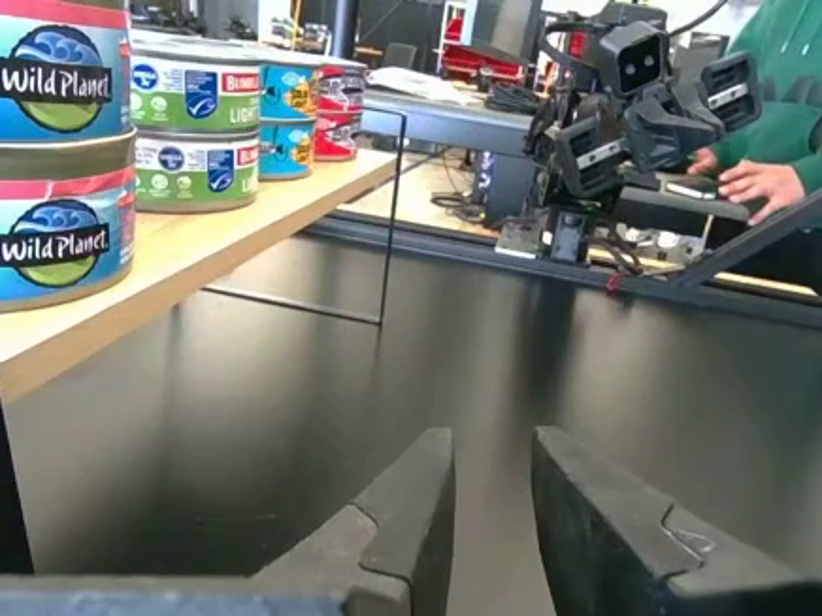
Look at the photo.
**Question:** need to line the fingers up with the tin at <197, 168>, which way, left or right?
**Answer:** Measured against the claw, the tin at <197, 168> lies left.

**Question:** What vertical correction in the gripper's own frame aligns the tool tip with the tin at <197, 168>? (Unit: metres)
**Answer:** In gripper coordinates, the vertical correction needed to align with the tin at <197, 168> is 0.038 metres up.

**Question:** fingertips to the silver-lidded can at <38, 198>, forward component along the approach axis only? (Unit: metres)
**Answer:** The approach-axis offset between the TCP and the silver-lidded can at <38, 198> is 0.067 metres.

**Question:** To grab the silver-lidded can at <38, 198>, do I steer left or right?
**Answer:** To center on the silver-lidded can at <38, 198>, the arm must translate left.

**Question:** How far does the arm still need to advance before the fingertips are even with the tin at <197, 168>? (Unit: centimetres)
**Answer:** Only counting the approach direction, the tin at <197, 168> is forward of the fingertip plane by 17.4 centimetres.

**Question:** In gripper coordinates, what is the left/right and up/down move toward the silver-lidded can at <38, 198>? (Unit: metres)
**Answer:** The alignment correction needed for the silver-lidded can at <38, 198> in the gripper frame is 0.116 metres left and 0.037 metres up.

